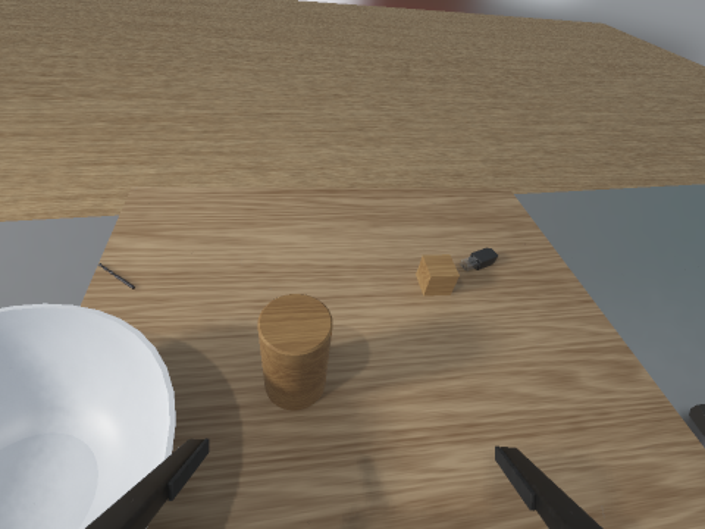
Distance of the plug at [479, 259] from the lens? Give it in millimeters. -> 392 millimeters
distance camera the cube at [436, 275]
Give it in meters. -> 0.347 meters
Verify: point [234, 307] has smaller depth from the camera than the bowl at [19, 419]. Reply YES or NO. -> NO
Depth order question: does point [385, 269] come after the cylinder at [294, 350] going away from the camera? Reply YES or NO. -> YES
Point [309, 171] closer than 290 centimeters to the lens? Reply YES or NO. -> YES
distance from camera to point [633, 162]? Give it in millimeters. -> 2080 millimeters
